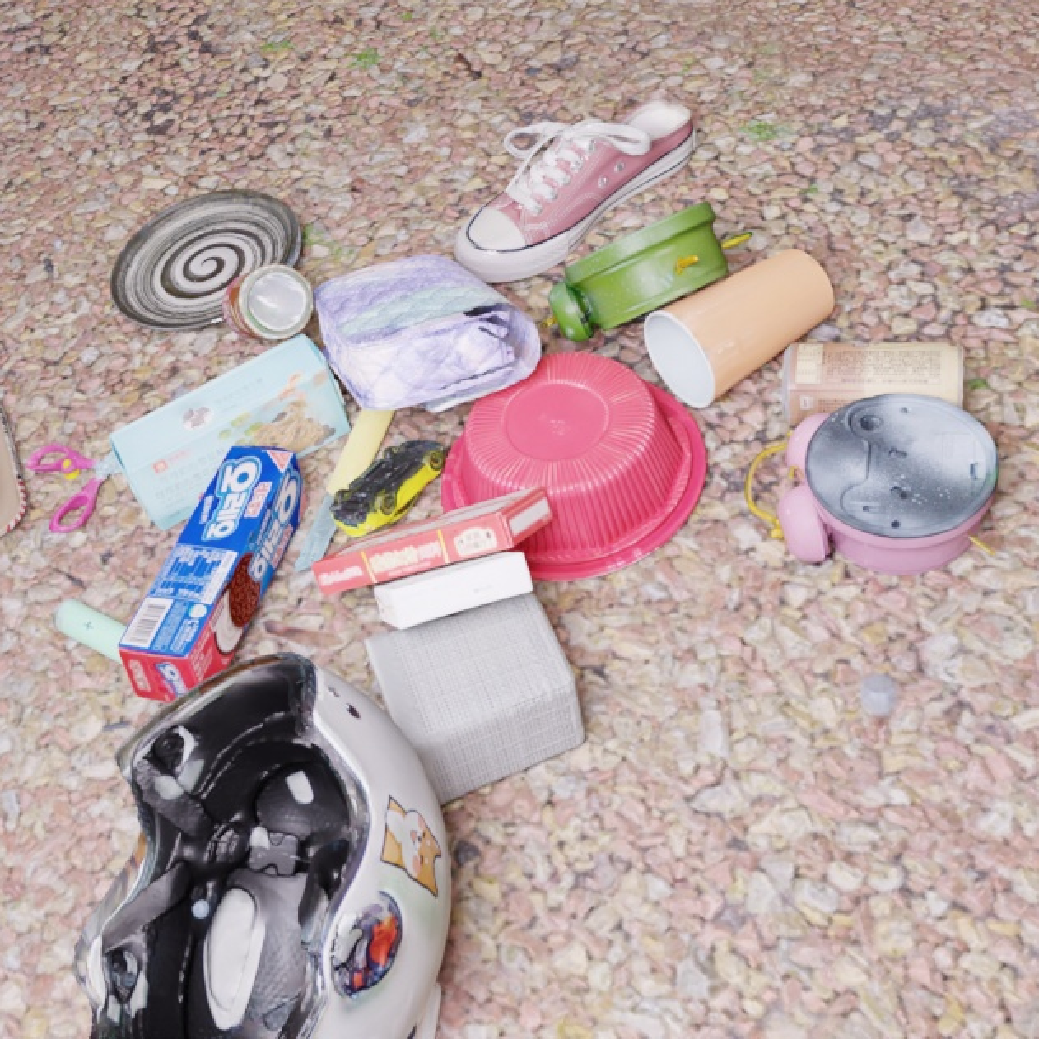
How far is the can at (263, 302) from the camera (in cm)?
120.1
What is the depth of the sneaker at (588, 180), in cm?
124.1
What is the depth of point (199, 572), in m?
1.042
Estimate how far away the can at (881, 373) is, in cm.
103.9
